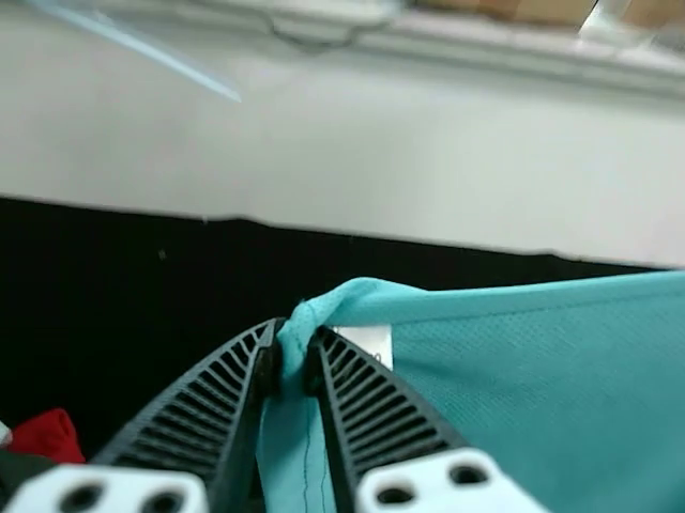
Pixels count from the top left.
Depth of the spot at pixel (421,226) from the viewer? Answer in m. 0.606m
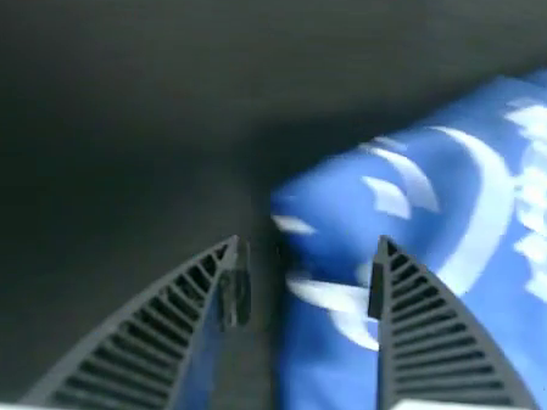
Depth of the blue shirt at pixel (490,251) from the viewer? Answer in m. 0.174m
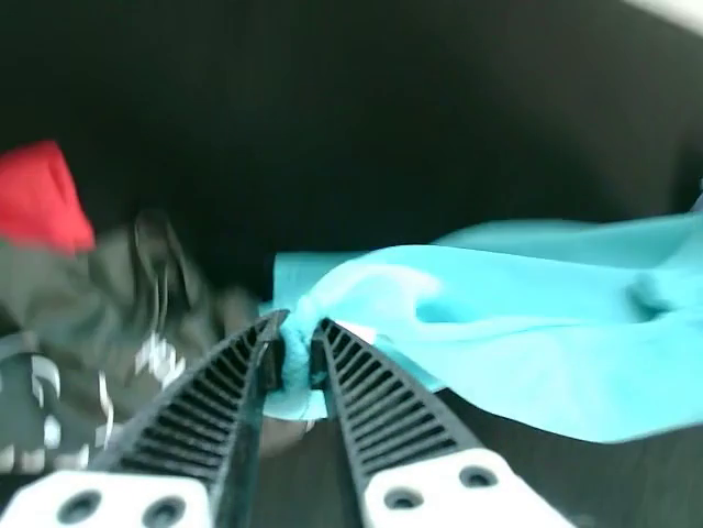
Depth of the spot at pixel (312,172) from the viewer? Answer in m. 0.357m
